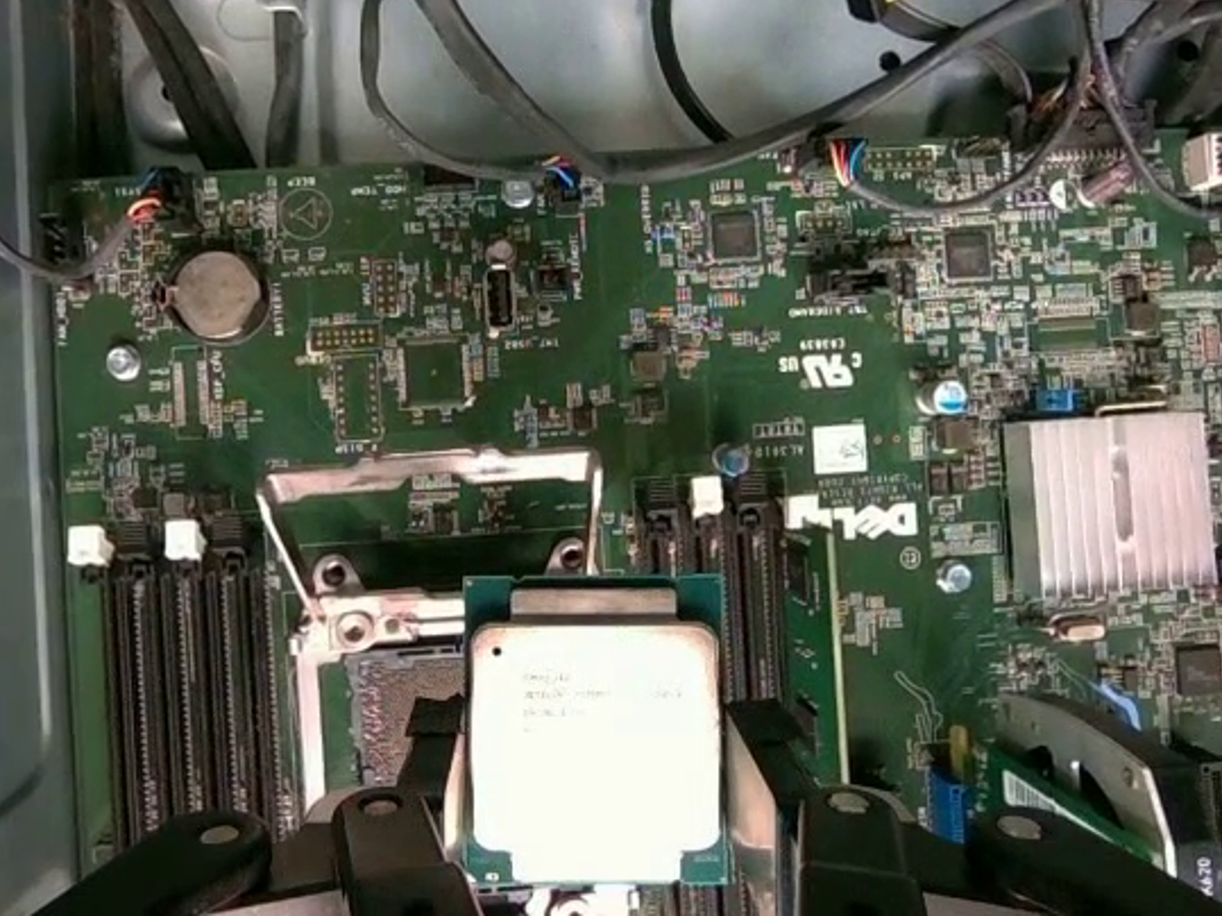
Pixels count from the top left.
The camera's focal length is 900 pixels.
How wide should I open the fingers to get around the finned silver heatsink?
~0.048 meters
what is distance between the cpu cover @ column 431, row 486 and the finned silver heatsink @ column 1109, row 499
~0.159 meters
